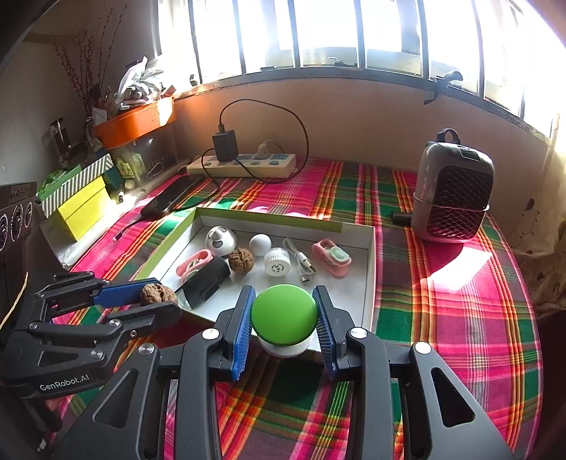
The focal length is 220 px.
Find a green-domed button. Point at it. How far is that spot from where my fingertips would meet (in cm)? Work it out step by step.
Where the fingertips would meet: pixel (283, 297), depth ≈ 12.9 cm
Green-domed button: pixel (283, 314), depth ≈ 10.0 cm
Forward = object depth - fingertip depth = 10.0 - 12.9 = -2.9 cm
Right of the fingertips ≈ 0.0 cm
Down from the fingertips ≈ 0.1 cm
Total distance = √(forward² + right² + down²) = √((-2.9)² + 0.0² + 0.1²) = 2.9 cm
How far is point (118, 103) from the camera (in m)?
0.341
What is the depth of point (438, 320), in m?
0.167
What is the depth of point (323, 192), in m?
0.366
